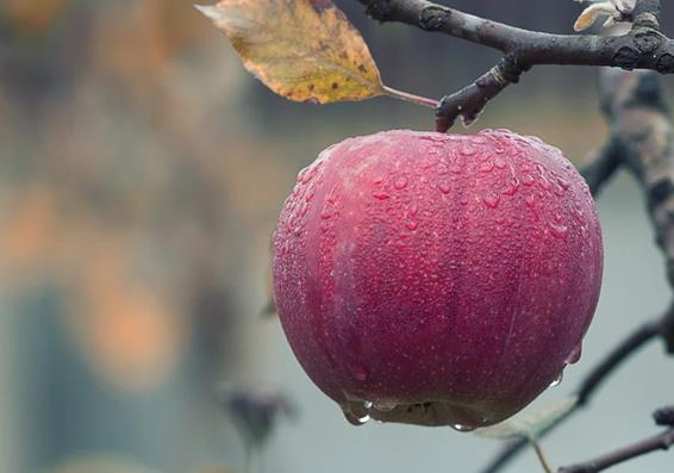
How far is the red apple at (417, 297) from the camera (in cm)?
117.8
